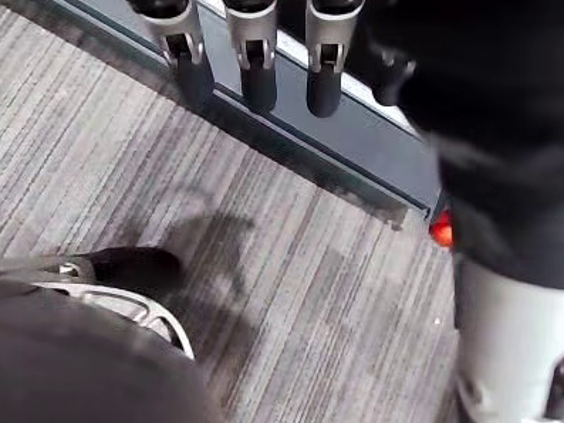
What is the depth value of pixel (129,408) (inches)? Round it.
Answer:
About 5 in.
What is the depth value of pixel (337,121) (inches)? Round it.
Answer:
About 19 in.
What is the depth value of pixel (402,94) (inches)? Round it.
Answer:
About 3 in.
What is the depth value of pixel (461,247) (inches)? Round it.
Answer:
About 3 in.
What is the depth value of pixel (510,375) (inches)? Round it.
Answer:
About 3 in.
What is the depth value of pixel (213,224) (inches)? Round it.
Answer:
About 23 in.
